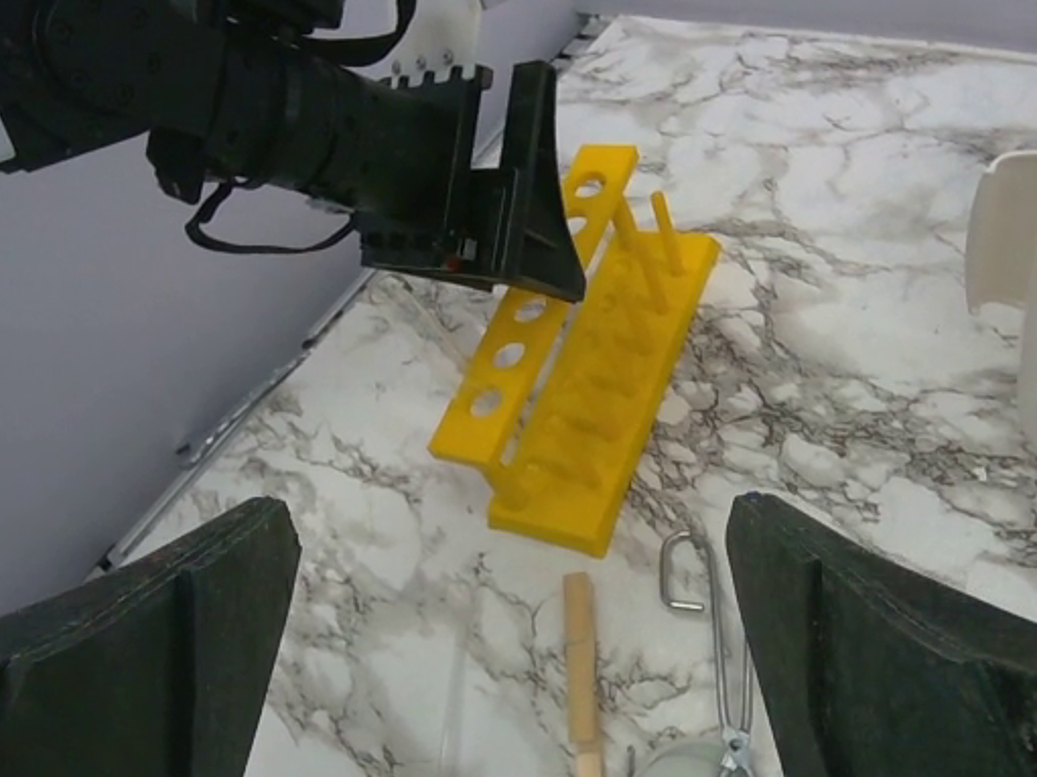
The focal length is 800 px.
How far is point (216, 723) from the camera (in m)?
0.114
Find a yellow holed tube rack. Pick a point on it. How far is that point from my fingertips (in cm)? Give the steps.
Where the fingertips would meet: at (510, 517), depth ≈ 14.9 cm
Yellow holed tube rack: at (559, 489), depth ≈ 47.1 cm
Ahead = object depth - fingertip depth = 47.1 - 14.9 = 32.2 cm
Right of the fingertips ≈ 1.5 cm
Down from the fingertips ≈ 2.6 cm
Distance = √(ahead² + right² + down²) = √(32.2² + 1.5² + 2.6²) = 32.3 cm
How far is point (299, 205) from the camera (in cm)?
64.9
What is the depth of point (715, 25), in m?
0.685
